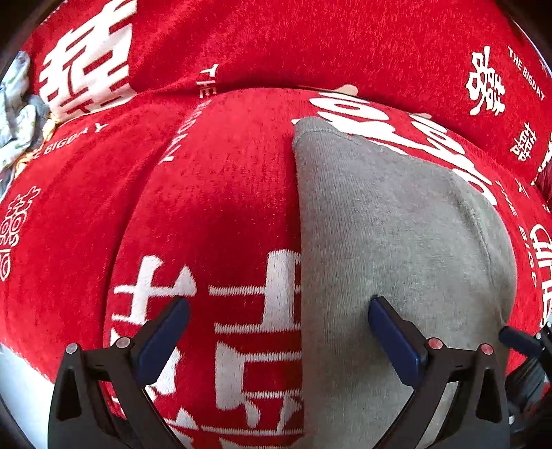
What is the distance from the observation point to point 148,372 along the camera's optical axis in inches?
2.38

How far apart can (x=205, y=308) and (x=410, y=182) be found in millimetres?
178

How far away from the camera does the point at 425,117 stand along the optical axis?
327 millimetres

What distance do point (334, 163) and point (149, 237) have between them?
15.9 centimetres

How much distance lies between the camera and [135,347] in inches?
2.46

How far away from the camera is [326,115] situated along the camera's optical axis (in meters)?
0.259

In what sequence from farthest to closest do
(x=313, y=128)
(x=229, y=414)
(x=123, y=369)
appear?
(x=313, y=128) → (x=229, y=414) → (x=123, y=369)

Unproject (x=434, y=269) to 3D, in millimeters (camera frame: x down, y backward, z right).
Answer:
(20, -103, 95)

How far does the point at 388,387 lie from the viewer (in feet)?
0.259

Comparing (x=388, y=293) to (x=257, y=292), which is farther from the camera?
(x=257, y=292)

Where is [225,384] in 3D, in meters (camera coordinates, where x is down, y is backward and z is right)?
(0.097, -0.113, -0.035)

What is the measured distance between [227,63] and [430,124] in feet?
1.337

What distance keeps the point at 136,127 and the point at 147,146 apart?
0.214ft

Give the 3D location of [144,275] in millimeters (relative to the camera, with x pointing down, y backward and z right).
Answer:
(31, -142, -105)

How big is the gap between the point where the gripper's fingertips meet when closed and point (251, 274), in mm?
23

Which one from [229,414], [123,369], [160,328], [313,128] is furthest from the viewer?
[313,128]

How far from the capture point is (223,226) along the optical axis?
6.29 inches

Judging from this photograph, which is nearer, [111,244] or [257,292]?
[257,292]

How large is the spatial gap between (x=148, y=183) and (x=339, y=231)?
8.39 inches

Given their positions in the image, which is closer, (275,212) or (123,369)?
(123,369)

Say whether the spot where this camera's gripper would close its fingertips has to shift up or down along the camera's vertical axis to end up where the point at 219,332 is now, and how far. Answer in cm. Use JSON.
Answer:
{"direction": "down", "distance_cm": 2.8}

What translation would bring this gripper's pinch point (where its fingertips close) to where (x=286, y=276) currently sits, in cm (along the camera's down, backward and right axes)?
(-0.8, -1.1, 0.6)

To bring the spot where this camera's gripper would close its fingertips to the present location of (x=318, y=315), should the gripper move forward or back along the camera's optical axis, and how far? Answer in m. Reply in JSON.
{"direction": "back", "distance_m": 0.028}

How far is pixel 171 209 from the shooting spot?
172 millimetres

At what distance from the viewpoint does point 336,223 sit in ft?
0.383

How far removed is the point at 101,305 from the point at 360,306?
0.692 feet

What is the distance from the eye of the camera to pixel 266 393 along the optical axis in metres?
0.112
